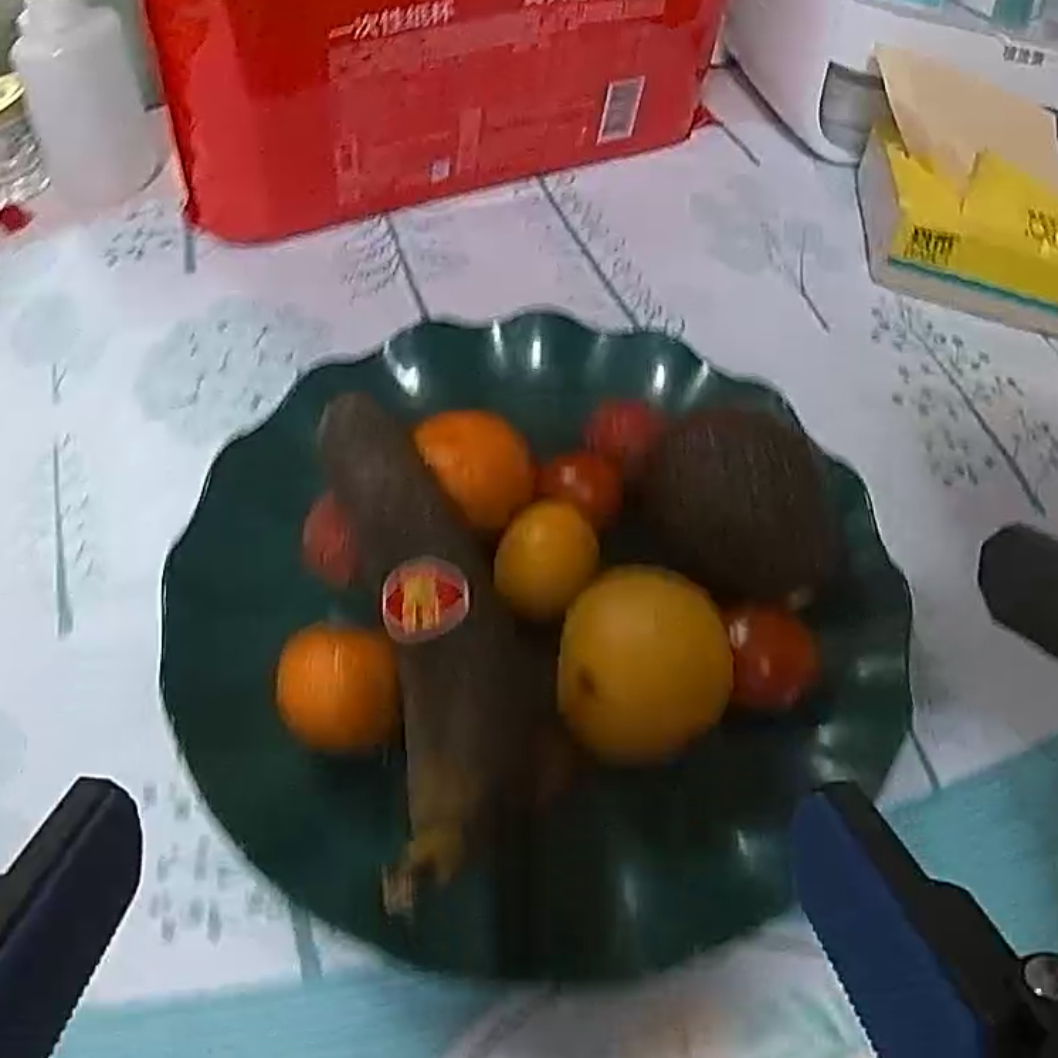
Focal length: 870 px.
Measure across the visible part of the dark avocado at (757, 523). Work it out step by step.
Real span ≈ 7.2 cm
Edge pixels: (672, 419), (816, 595)
Apparent span = √((816 − 672)² + (595 − 419)²) = 227 px
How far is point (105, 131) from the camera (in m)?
0.398
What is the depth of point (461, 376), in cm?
32.5
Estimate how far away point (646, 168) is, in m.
0.434
